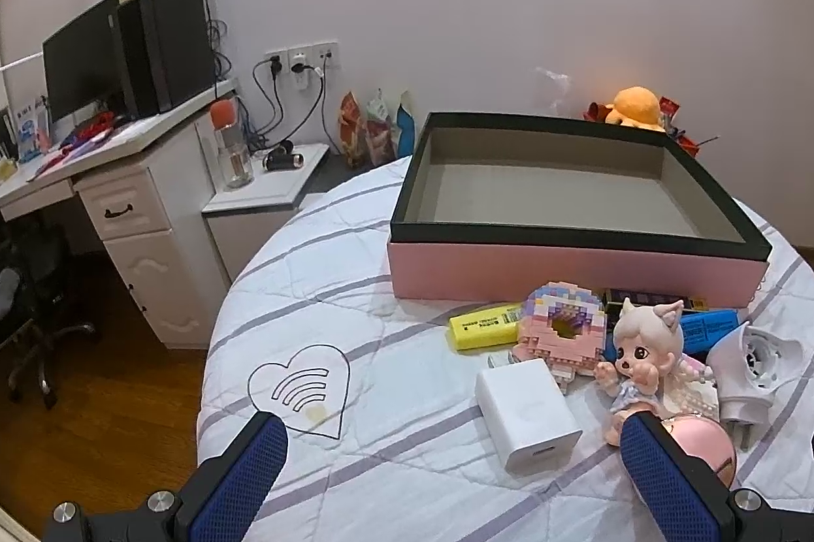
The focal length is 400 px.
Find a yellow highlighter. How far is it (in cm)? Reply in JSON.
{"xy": [482, 324], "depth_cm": 24.6}
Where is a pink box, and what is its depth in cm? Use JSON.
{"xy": [565, 271], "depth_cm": 25.7}
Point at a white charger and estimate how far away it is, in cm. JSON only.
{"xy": [529, 413], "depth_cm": 18.9}
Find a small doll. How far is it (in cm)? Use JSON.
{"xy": [639, 354], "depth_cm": 19.2}
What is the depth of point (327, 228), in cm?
34.4
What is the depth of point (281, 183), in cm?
104.1
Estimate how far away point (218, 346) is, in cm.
24.6
